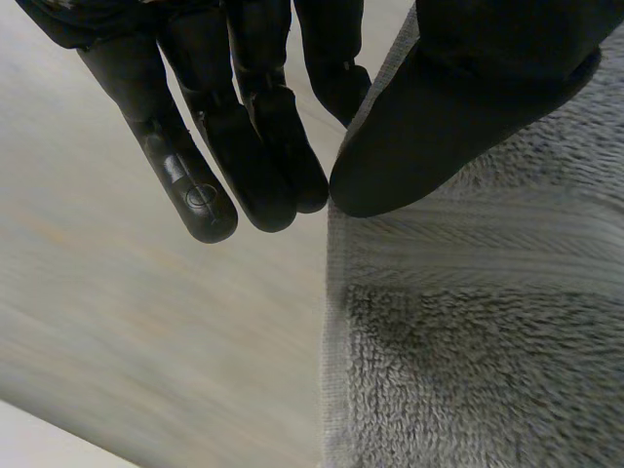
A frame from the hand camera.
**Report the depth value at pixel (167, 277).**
Its depth is about 0.547 m.

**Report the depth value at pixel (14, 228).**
Its depth is about 0.524 m.

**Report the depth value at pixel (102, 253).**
Its depth is about 0.537 m.

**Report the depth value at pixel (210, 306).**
Its depth is about 0.553 m.

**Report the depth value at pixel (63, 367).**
Its depth is about 0.525 m.

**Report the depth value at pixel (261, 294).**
Its depth is about 0.563 m.

